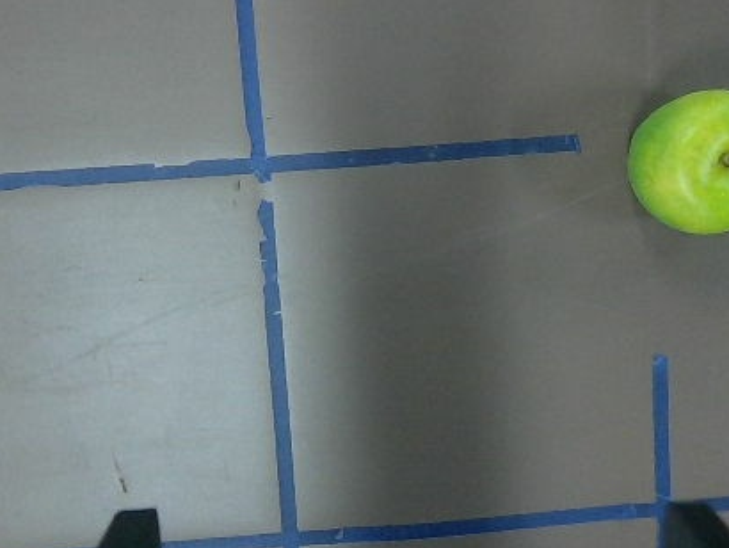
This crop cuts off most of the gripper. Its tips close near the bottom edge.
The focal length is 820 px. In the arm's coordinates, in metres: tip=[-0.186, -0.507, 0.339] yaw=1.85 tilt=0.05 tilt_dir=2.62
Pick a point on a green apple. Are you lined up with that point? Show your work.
Green apple: pixel (712, 157)
Going straight down, the gripper lands at: (347, 277)
Error right in the image ≈ 0.192 m
Error up in the image ≈ 0.069 m
Image right, in the arm's axes = (cos(yaw), sin(yaw)) = (cos(1.85), sin(1.85)) = (-0.276, 0.961)
Image up, in the arm's axes = (-sin(yaw), cos(yaw)) = (-0.961, -0.276)
Move = error right · image right + error up · image up = 0.192 · (-0.276, 0.961) + 0.069 · (-0.961, -0.276) = (-0.119, 0.165) m
New position = tip + move = (-0.186, -0.507) + (-0.119, 0.165) = (-0.305, -0.342) m
Length of the move = √((-0.119)² + 0.165²) = 0.203 m
Lined up (within 0.02 m)? 0.203 ≥ 0.02, so no
